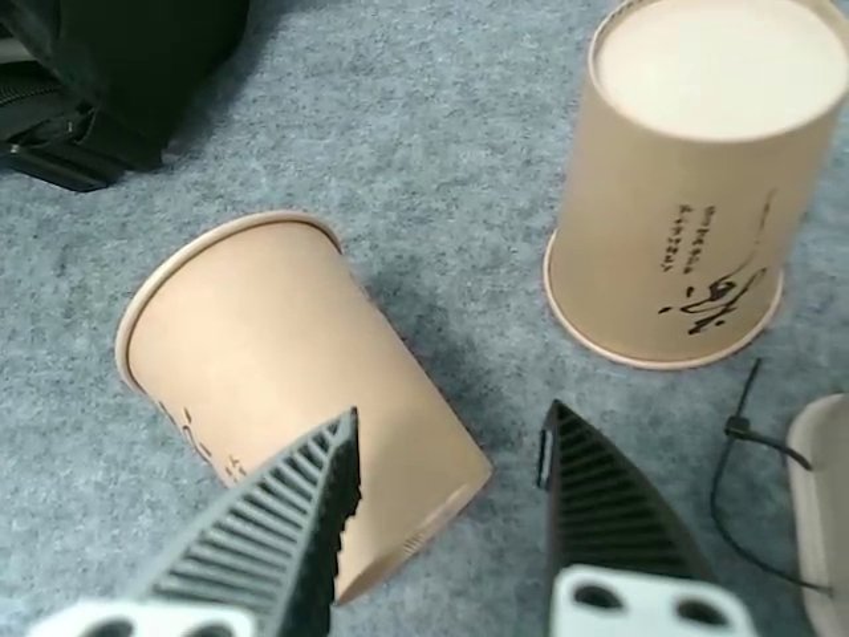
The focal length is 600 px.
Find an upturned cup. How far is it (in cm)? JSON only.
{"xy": [690, 171], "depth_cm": 12.8}
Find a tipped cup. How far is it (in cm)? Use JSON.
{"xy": [267, 345], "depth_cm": 15.0}
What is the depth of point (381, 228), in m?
0.244
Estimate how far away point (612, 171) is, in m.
0.142
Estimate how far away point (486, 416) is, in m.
0.198
